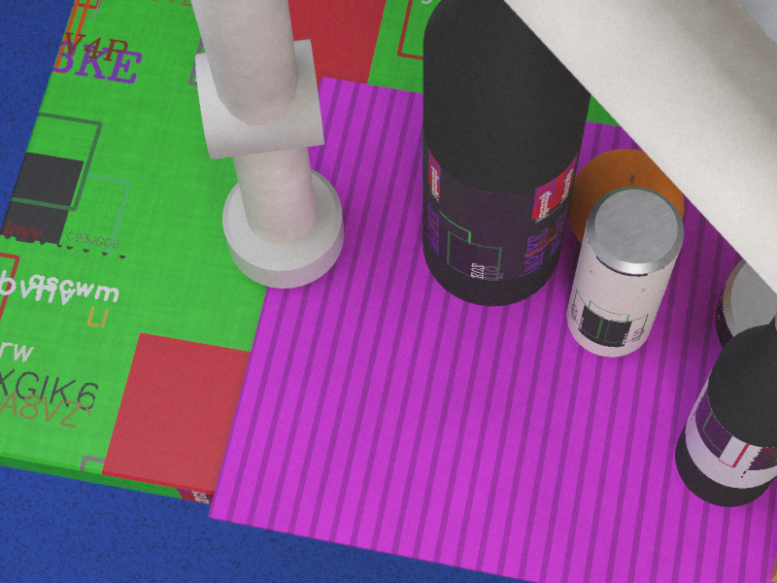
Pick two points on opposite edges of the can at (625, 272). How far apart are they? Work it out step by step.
Physical size ≈ 5.1 cm
Opposite edges: (579, 257), (666, 286)
Size in the image = √((666 - 579)² + (286 - 257)²) = 92 px
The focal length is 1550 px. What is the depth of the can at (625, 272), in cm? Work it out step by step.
Depth = focal length · physical size / size in the image = 1550 · 5.1 / 92 = 85.9 cm
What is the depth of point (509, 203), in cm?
84.0
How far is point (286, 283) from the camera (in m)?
0.968
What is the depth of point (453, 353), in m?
0.960
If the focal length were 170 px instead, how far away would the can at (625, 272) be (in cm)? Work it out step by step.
Depth = focal length · physical size / size in the image = 170 · 5.1 / 92 = 9.4 cm
